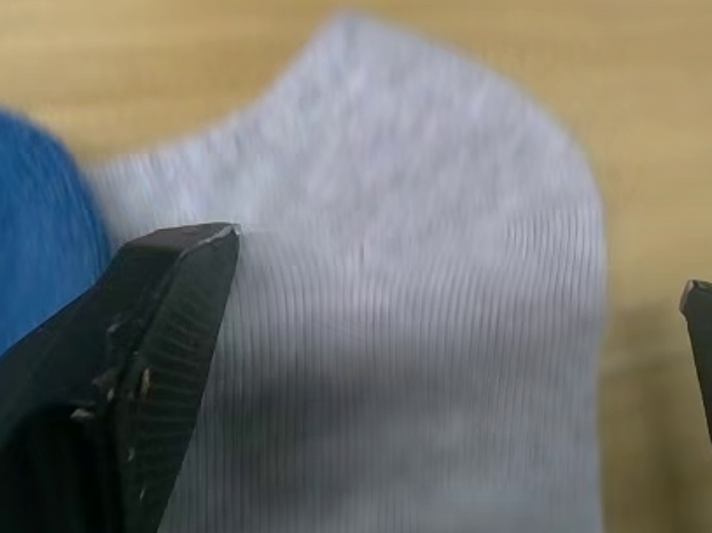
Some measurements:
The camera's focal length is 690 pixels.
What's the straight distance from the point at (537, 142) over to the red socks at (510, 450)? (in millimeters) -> Not found
